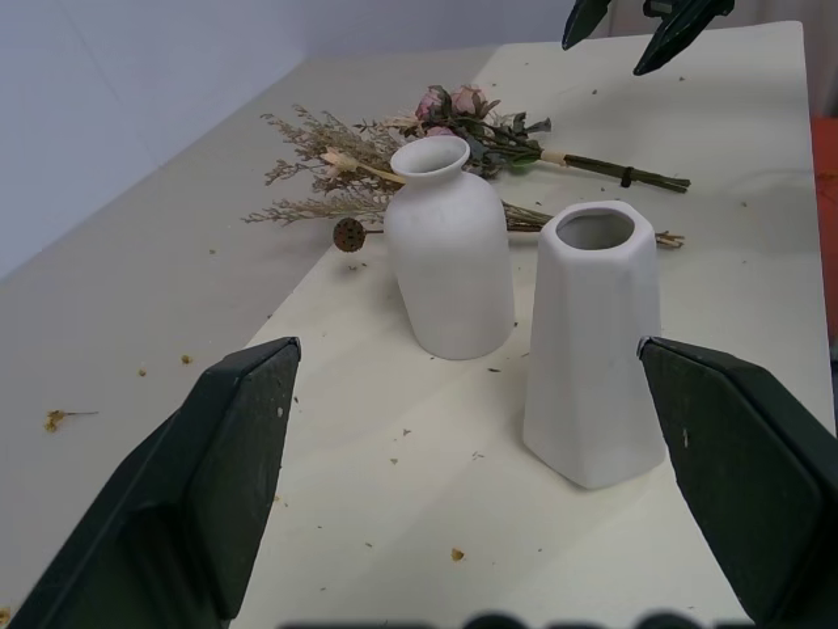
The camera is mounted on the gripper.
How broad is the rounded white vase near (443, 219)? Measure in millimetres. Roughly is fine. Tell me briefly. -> Roughly 71 millimeters.
